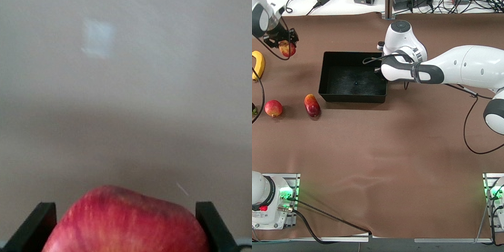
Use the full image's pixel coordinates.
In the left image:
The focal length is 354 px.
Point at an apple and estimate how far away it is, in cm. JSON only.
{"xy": [119, 247], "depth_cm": 11.6}
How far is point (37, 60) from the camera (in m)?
0.312
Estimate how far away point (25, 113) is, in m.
0.313
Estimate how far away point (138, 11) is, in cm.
31.5
